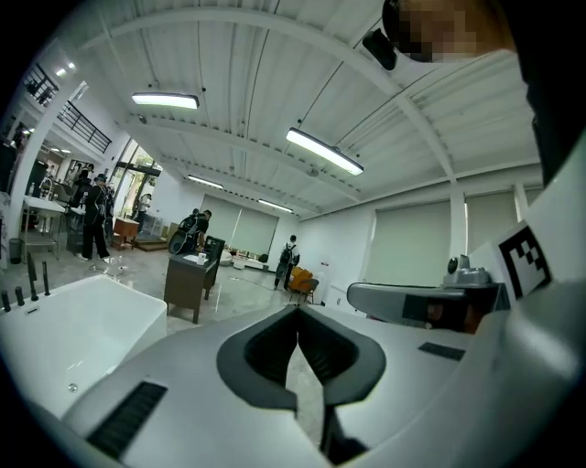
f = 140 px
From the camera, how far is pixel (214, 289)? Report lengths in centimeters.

Roughly 260.7 cm.

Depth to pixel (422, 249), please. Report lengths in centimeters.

Roughly 184.5 cm.

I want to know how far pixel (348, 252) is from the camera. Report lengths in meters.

Roughly 3.274 m.

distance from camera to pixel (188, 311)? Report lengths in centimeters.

Roughly 152.0 cm.

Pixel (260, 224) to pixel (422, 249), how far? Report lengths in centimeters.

Roughly 468.9 cm.

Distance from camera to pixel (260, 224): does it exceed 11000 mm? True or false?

False.

